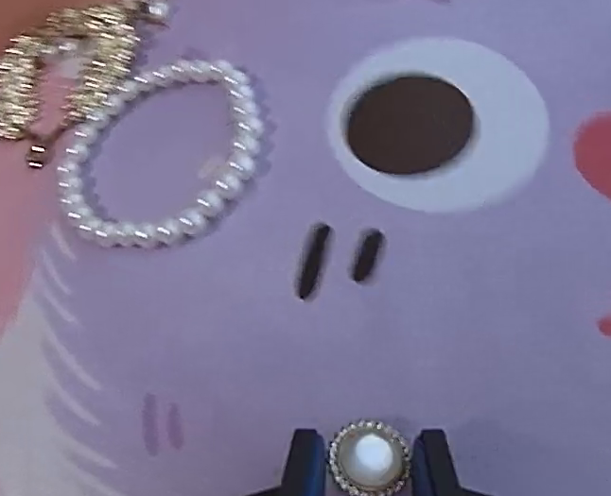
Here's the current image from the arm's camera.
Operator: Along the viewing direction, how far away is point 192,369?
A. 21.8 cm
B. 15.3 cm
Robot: B
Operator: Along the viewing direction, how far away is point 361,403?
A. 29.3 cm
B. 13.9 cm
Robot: B
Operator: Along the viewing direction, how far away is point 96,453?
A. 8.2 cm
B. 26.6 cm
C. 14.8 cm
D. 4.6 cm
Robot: C
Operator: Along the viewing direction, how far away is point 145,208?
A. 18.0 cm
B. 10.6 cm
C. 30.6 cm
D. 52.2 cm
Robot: A
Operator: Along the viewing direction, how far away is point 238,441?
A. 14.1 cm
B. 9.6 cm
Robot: A
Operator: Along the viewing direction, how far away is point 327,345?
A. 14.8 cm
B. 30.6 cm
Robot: A
